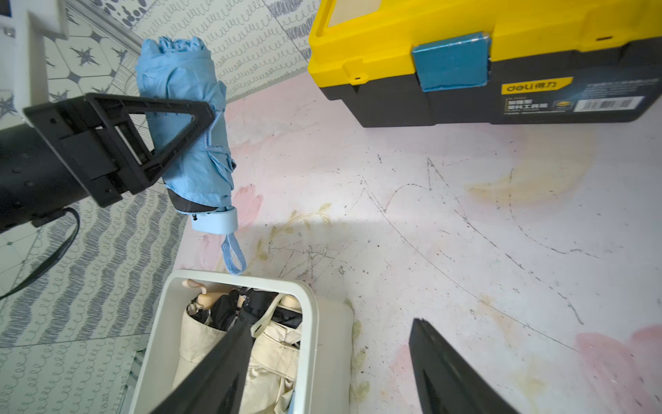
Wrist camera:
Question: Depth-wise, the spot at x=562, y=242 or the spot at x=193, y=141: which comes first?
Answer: The spot at x=193, y=141 is closer.

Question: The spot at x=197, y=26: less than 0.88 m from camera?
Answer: Yes

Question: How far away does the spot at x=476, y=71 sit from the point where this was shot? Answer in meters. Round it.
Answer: About 0.23 m from the camera.

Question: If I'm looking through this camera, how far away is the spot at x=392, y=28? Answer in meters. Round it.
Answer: Roughly 0.23 m.

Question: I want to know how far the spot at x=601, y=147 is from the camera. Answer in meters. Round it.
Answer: 0.25 m from the camera.

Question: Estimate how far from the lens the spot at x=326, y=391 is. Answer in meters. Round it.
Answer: Roughly 0.25 m from the viewpoint.

